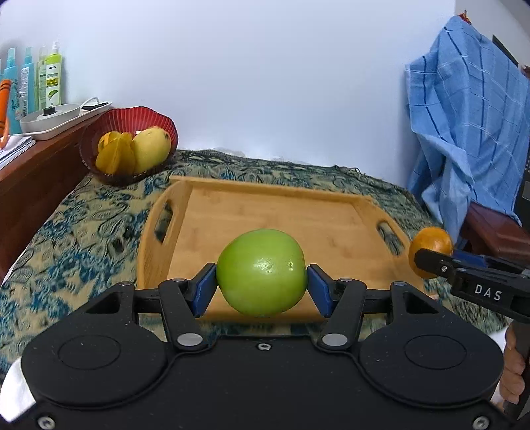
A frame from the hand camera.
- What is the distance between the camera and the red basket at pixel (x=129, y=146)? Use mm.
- Depth: 381mm.
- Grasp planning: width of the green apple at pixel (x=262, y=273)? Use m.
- That'd be about 0.052m.
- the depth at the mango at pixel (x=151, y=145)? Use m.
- Approximately 0.416m.
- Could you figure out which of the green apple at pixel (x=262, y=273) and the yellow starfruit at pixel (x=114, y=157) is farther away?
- That's the yellow starfruit.
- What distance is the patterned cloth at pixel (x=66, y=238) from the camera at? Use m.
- The depth is 0.280m.
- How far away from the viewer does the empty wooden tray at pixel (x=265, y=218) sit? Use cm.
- Roughly 37.7cm from the viewpoint.
